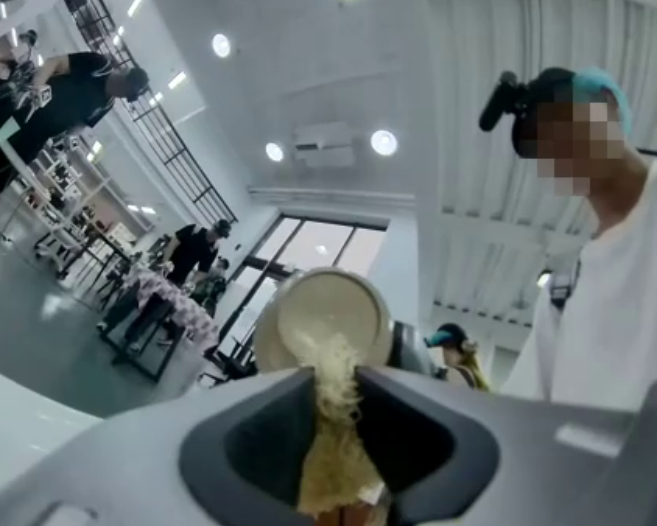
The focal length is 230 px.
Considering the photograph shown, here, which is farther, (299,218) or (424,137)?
(299,218)

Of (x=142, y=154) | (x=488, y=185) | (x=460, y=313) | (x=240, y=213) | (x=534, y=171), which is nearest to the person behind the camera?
(x=534, y=171)

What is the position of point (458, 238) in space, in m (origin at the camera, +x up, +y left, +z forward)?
(0.263, -1.465, 2.451)

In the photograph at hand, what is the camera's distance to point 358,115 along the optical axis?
15.094 feet

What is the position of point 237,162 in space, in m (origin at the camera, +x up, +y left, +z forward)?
(3.079, 2.801, 6.580)

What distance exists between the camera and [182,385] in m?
2.26

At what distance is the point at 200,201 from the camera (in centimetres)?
581.5

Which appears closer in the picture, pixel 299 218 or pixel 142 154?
pixel 142 154

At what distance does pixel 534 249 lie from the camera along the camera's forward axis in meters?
1.91

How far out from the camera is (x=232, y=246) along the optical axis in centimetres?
614.9

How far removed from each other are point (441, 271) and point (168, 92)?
298.83 inches

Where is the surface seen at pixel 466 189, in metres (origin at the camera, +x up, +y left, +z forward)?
(0.694, -1.312, 1.992)

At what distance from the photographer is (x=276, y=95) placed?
506.8cm

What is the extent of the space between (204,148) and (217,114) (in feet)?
3.90

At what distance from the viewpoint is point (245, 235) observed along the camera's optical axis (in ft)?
20.75

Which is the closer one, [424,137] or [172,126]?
[424,137]

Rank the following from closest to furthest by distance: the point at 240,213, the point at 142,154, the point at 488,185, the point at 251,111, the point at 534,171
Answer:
the point at 534,171 → the point at 488,185 → the point at 142,154 → the point at 251,111 → the point at 240,213

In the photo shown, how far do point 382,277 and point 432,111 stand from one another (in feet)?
10.76

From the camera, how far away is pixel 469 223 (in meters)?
2.18

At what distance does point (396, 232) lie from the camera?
4973 millimetres

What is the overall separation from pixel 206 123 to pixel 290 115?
2463mm

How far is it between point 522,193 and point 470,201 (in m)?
0.49

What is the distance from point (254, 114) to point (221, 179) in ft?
6.92
